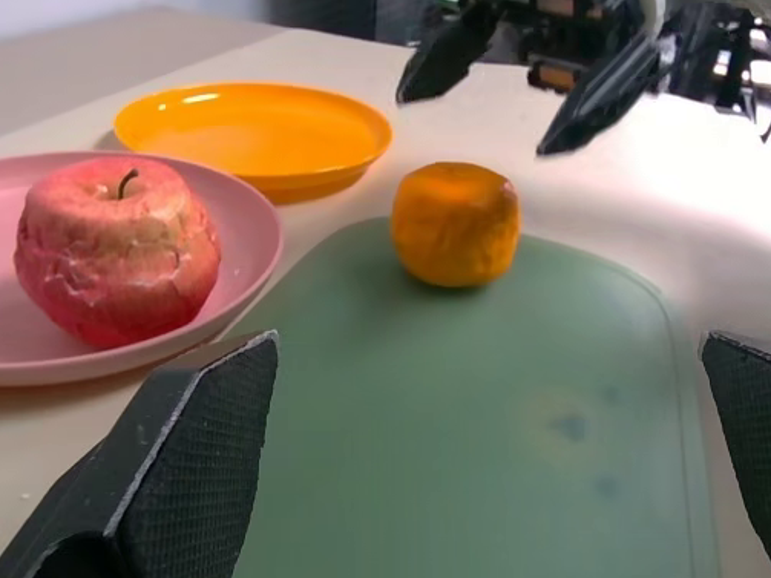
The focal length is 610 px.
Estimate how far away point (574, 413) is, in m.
0.26
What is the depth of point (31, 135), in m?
0.44
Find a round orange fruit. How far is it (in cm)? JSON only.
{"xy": [457, 212], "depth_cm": 29.6}
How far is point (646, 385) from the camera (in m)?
0.28
